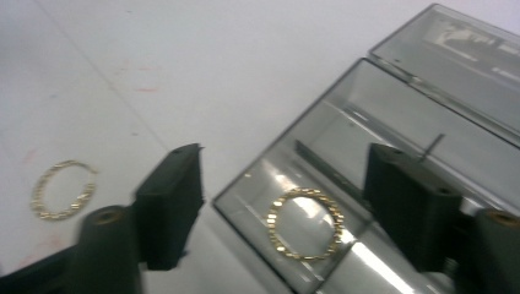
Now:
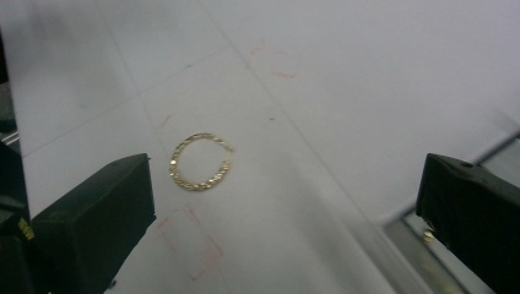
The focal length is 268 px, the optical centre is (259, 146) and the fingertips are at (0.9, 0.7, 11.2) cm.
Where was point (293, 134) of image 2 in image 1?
[155, 144]
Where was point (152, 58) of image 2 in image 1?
[13, 94]
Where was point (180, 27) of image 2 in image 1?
[44, 58]
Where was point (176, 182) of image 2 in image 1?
[40, 215]
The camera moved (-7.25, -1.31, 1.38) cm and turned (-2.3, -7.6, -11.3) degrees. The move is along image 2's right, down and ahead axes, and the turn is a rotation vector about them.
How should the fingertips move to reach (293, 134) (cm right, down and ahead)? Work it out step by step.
In image 1: (155, 144)
Lens distortion: small
Without the rotation = (155, 144) rotated by (2.3, 7.6, 11.3) degrees = (197, 117)
Disparity in x = 197 - 293 = -96 px
Pixels from centre = 197 - 259 = -62 px
Depth = (focal length · move right - pixels from centre · move ahead) / disparity = (268 · (-7.25) - (-62) · 1.38) / (-96) = (-1943 - (-85.56)) / (-96) = -1857.44 / (-96) = 19.3 cm
Right of the camera = (x - centre x) · depth / focal length = (293 - 259) · 19.3 / 268 = 2.4 cm
Down from the camera = (y - centre y) · depth / focal length = (134 - 146) · 19.3 / 268 = -0.9 cm
From the fingertips = (right, down, depth) - fingertips = (2.4, -0.9, 19.3) - (0.9, 0.7, 11.2) = (1.5, -1.6, 8.1) cm
Is that point where the fingertips would close? no
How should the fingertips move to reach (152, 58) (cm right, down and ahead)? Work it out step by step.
In image 1: (13, 94)
Lens distortion: small
Without the rotation = (13, 94) rotated by (2.3, 7.6, 11.3) degrees = (83, 49)
Disparity in x = 83 - 152 = -69 px
Pixels from centre = 83 - 259 = -176 px
Depth = (focal length · move right - pixels from centre · move ahead) / disparity = (268 · (-7.25) - (-176) · 1.38) / (-69) = (-1943 - (-242.88)) / (-69) = -1700.12 / (-69) = 24.6 cm
Right of the camera = (x - centre x) · depth / focal length = (152 - 259) · 24.6 / 268 = -9.8 cm
Down from the camera = (y - centre y) · depth / focal length = (58 - 146) · 24.6 / 268 = -8.1 cm
From the fingertips = (right, down, depth) - fingertips = (-9.8, -8.1, 24.6) - (0.9, 0.7, 11.2) = (-10.7, -8.8, 13.4) cm
Is that point where the fingertips would close? no
